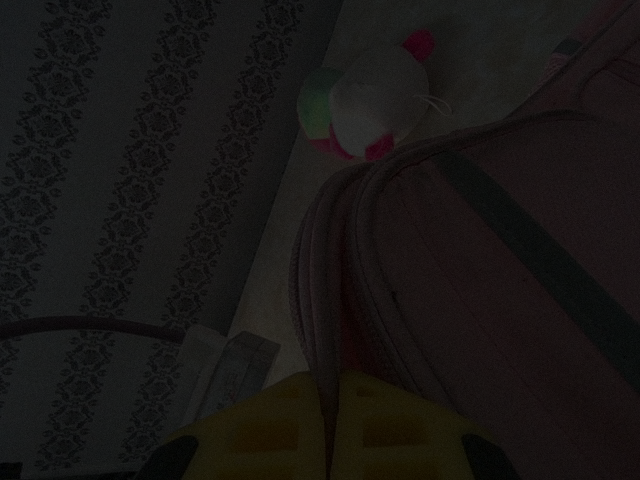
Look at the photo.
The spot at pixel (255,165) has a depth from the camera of 71.7cm.
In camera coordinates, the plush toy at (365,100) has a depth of 40.0cm.
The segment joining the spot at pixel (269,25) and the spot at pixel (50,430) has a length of 78.8cm.
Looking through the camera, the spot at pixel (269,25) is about 65.7cm away.
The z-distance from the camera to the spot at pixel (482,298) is 13.8cm.
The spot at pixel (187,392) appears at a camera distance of 78.7cm.
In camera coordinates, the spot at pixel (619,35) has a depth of 22.6cm.
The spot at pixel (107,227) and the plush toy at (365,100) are 46.2cm apart.
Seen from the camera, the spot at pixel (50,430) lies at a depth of 67.2cm.
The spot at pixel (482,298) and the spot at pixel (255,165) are 62.6cm apart.
